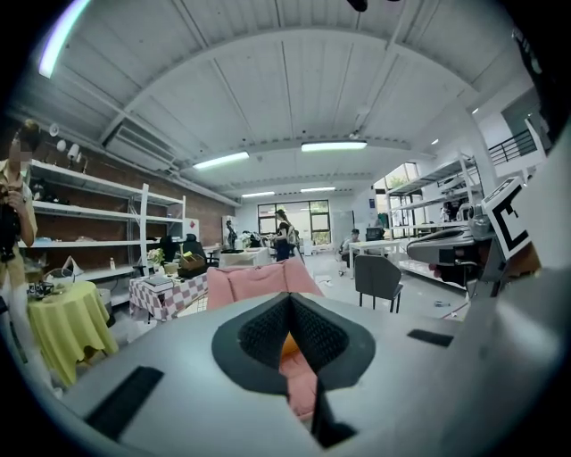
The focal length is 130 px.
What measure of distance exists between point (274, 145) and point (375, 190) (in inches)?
175.61

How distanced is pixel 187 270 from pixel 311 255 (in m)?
4.263

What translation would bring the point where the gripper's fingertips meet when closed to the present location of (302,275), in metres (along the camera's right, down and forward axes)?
(0.088, 0.263, 0.736)

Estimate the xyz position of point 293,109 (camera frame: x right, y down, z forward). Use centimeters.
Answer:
(10.0, -174.4, 164.0)

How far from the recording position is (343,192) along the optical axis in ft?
15.930

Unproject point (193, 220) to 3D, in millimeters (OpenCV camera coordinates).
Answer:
(-2255, -136, 2869)

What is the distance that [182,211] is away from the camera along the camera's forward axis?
2525mm

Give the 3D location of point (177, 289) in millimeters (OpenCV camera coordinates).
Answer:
(-885, 512, 864)

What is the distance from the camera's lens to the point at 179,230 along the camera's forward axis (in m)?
2.503

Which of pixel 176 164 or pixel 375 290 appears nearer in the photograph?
pixel 375 290

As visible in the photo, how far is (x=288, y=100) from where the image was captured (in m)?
1.466

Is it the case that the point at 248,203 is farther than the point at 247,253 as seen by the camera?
Yes

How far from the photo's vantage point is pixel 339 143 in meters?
1.997

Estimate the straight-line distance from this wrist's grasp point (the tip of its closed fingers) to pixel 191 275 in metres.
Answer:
1.383

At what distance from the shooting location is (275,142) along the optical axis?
2.405 meters

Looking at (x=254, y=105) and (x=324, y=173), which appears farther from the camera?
(x=324, y=173)

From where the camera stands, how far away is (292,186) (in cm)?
451.8

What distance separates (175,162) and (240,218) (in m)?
2.862

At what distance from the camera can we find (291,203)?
192.25 inches

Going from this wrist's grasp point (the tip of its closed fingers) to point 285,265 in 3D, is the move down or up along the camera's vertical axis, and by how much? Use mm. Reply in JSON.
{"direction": "down", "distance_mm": 218}

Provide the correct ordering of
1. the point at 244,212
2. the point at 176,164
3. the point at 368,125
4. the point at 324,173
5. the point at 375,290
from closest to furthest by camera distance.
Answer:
the point at 375,290 < the point at 368,125 < the point at 176,164 < the point at 324,173 < the point at 244,212

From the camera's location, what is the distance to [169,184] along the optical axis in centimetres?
265.5

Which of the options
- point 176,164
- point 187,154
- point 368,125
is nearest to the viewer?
point 368,125

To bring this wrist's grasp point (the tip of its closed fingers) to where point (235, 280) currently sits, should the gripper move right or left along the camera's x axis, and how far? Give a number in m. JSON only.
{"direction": "left", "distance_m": 0.306}

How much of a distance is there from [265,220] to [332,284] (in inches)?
127.92

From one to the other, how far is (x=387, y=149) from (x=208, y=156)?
3939 millimetres

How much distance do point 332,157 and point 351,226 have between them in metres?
2.737
